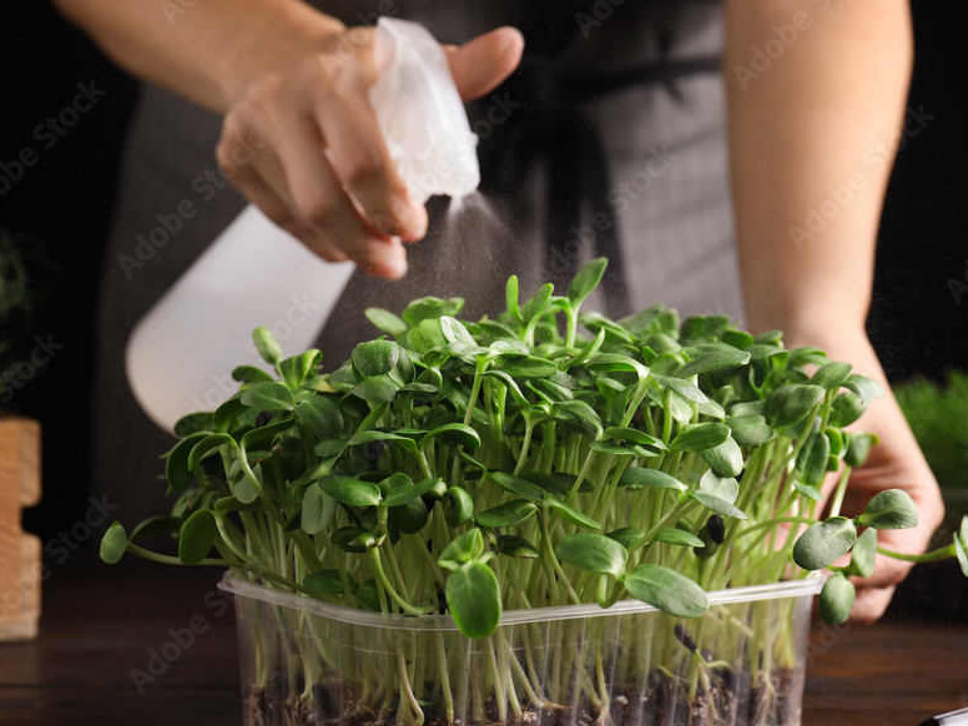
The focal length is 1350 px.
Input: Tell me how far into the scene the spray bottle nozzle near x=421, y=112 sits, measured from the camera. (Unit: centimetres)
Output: 50.8 centimeters
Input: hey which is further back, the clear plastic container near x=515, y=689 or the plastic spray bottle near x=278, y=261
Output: the plastic spray bottle
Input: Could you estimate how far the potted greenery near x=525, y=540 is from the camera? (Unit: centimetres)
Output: 38.4 centimeters
